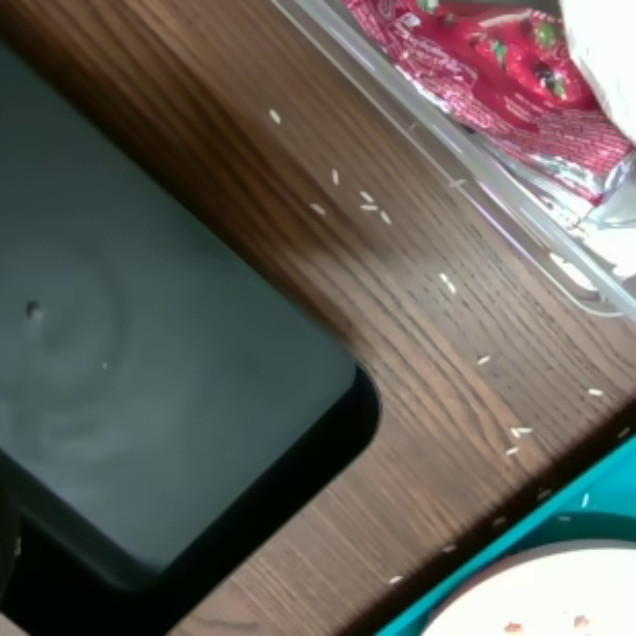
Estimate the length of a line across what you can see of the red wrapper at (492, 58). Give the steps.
Real size ≈ 4.7 cm
Edges: (451, 116), (528, 9)
Apparent size = √((528 - 451)² + (116 - 9)²) = 132 px
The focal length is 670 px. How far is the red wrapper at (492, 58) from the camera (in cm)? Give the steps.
Distance = focal length · real size / apparent size = 670 · 4.7 / 132 = 23.9 cm
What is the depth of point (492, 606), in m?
0.306
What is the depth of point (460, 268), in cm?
28.3
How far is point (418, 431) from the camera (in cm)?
30.0
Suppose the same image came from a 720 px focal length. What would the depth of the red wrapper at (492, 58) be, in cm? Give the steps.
Distance = focal length · real size / apparent size = 720 · 4.7 / 132 = 25.6 cm
